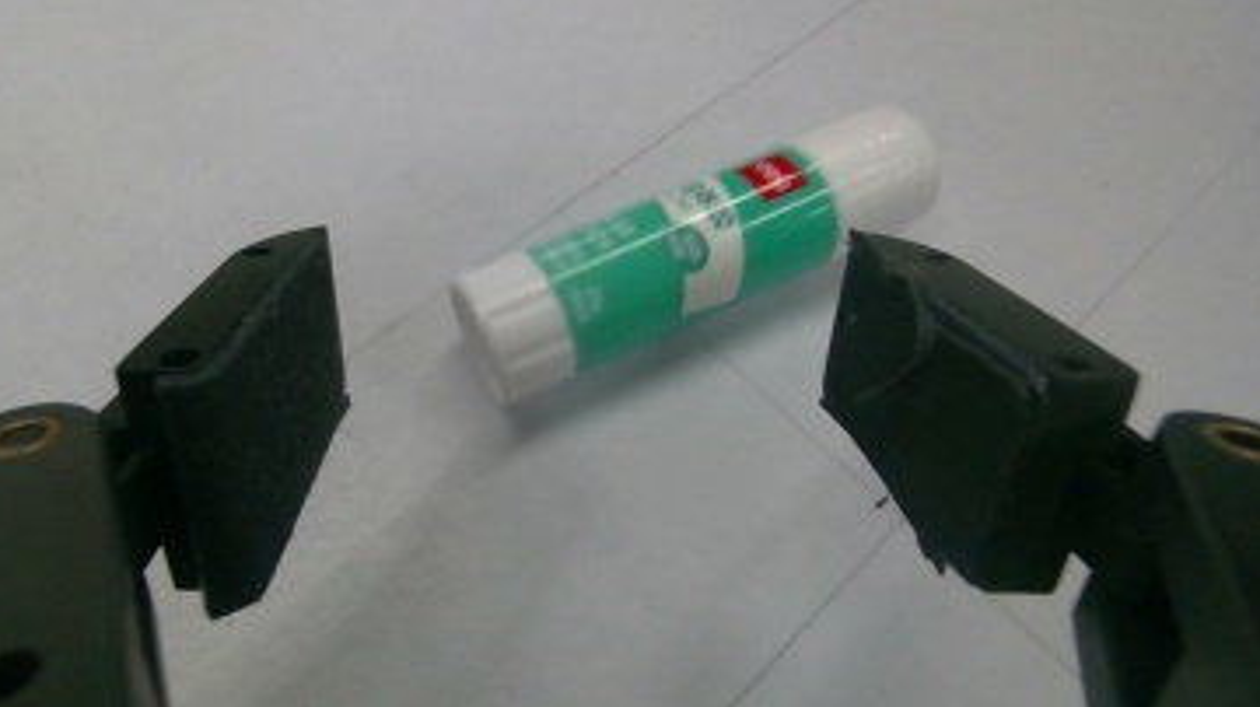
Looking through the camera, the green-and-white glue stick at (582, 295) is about 13.3 centimeters away.
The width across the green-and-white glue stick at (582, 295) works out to 2.2 centimeters.
